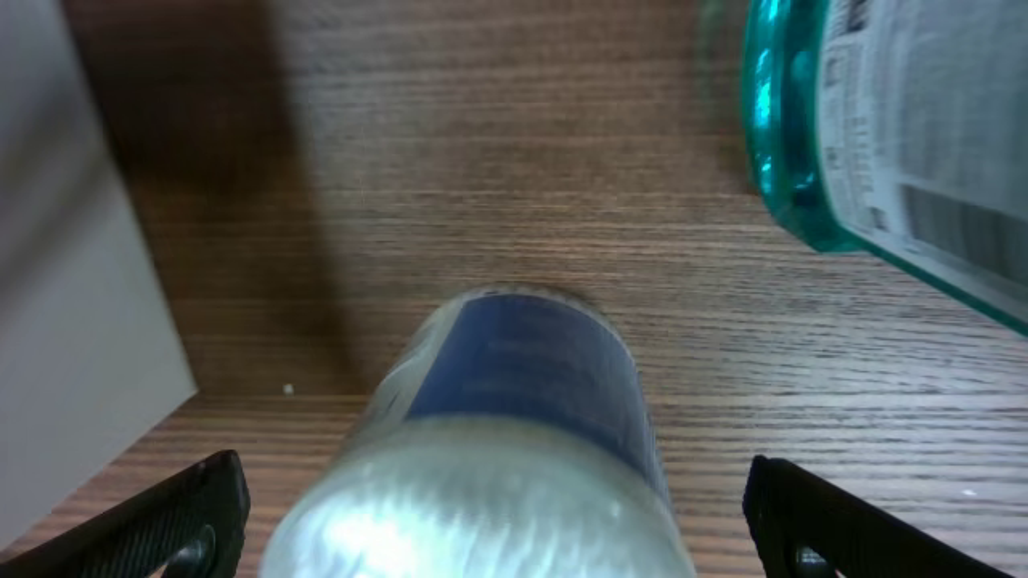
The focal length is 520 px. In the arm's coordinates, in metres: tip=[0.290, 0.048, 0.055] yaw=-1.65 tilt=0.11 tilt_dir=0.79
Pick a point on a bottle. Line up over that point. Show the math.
Bottle: at (493, 479)
Going straight down, the gripper lands at: (529, 324)
Error right in the picture: about -0.001 m
Error up in the picture: about 0.012 m, ignoring height (the point only appears below the landing spot because of the viewpoint)
Picture right, in the arm's axes = (cos(yaw), sin(yaw)) = (cos(-1.65), sin(-1.65)) = (-0.079, -0.997)
Picture up, in the arm's axes = (-sin(yaw), cos(yaw)) = (0.997, -0.079)
Move = error right * picture right + error up * picture up = -0.001 * (-0.079, -0.997) + 0.012 * (0.997, -0.079) = (0.012, 0.000) m
Goal = tip + move = (0.290, 0.048) + (0.012, 0.000) = (0.302, 0.048) m
Length of the move = sqrt(0.012^2 + 0.000^2) = 0.012 m
Lined up already (within 0.02 m)? 0.012 < 0.02, so yes
